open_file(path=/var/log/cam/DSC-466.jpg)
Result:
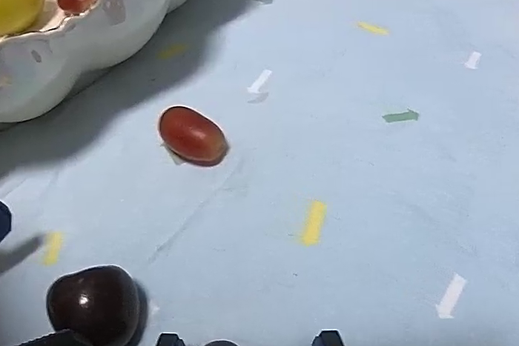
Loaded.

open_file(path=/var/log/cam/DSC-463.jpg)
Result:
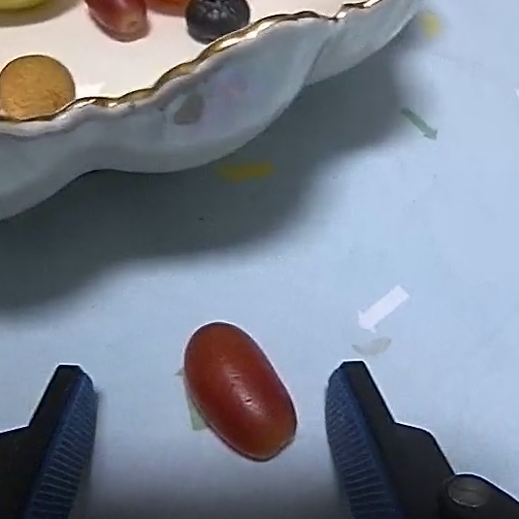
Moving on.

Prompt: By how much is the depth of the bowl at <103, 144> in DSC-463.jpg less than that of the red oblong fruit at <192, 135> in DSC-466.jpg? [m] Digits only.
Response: 0.058

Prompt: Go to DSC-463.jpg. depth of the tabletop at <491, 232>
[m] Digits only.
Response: 0.150

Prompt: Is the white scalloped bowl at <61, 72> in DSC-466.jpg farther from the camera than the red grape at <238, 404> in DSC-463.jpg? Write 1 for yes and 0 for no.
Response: 1

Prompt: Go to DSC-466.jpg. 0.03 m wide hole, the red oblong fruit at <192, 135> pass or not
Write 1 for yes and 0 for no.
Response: 1

